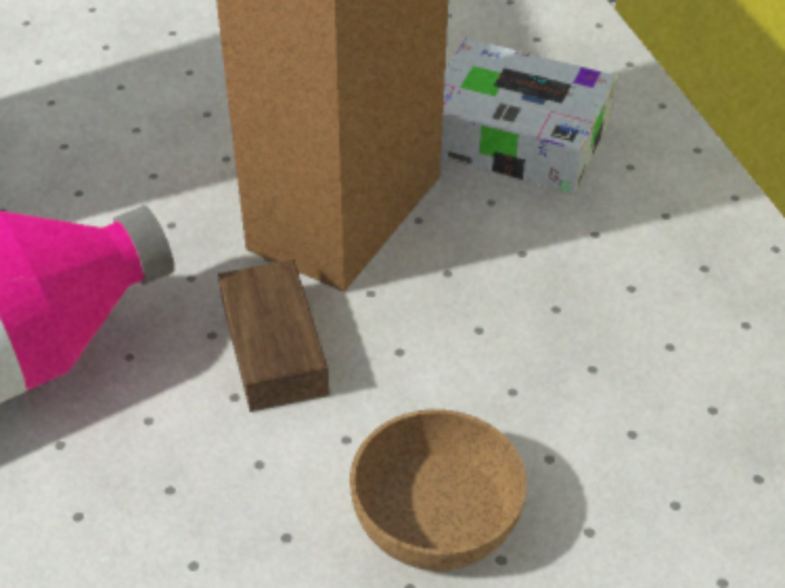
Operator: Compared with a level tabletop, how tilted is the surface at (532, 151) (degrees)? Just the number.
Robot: 90
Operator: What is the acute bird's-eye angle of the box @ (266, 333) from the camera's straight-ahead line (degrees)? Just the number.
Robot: 16
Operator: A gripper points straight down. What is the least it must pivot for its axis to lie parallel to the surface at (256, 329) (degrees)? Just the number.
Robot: 90
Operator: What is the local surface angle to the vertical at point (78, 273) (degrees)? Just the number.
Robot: 37
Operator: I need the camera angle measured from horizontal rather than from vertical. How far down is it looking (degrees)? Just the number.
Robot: 47
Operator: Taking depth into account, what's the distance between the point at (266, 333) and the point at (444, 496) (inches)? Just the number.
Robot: 4
